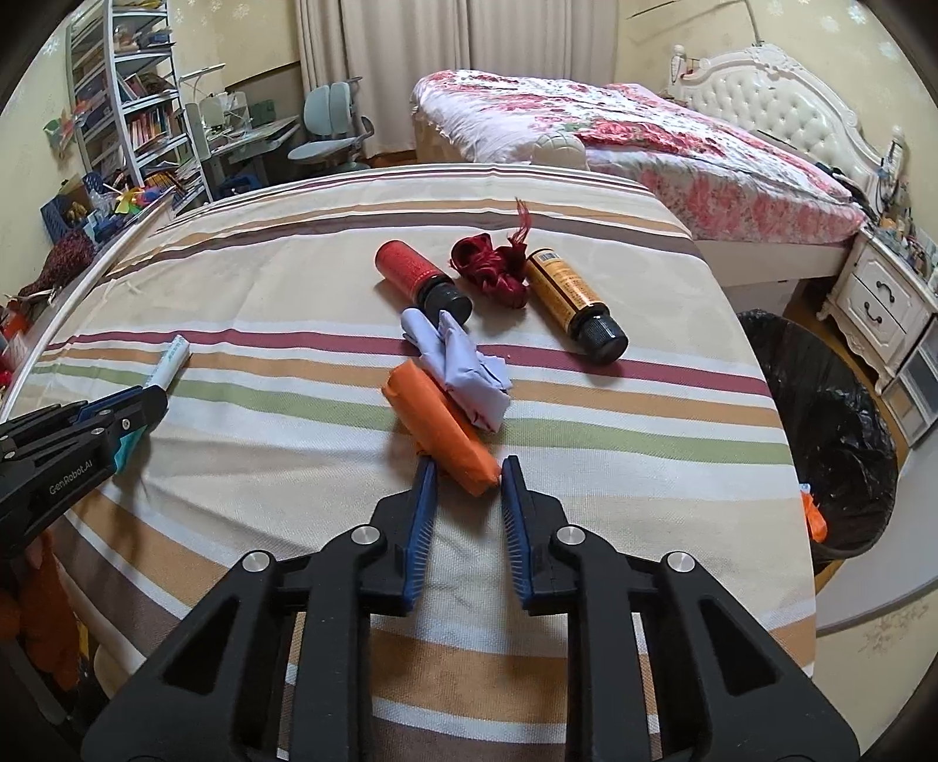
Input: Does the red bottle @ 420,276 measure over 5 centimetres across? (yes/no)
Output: no
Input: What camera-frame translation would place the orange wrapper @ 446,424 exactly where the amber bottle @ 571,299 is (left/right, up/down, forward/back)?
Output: 5.5 centimetres right / 5.1 centimetres up / 4.7 centimetres forward
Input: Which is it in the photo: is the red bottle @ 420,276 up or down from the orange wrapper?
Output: up
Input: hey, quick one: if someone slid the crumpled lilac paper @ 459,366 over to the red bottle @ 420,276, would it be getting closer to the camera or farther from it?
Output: farther
